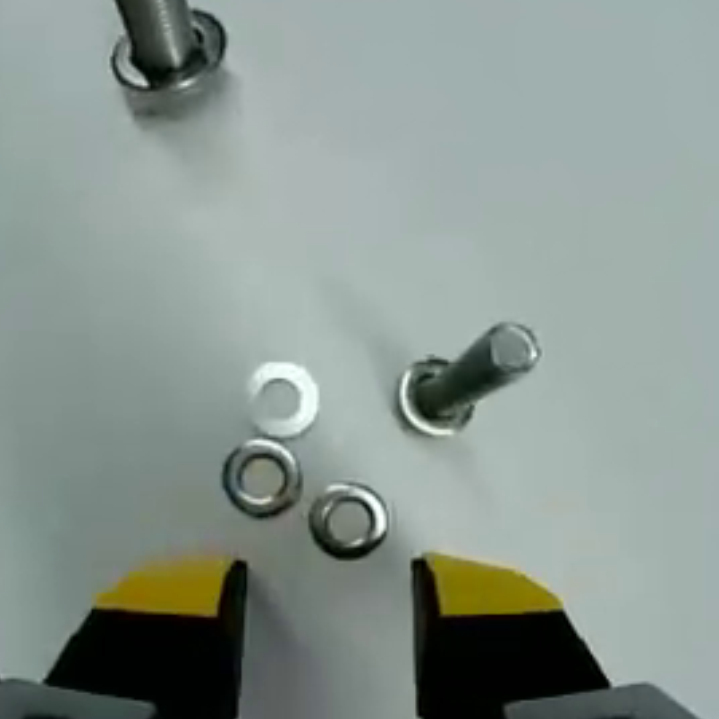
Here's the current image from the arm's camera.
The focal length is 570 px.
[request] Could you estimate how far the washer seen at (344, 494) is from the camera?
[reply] 13.7 centimetres
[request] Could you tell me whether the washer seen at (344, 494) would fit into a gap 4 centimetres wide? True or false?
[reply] true
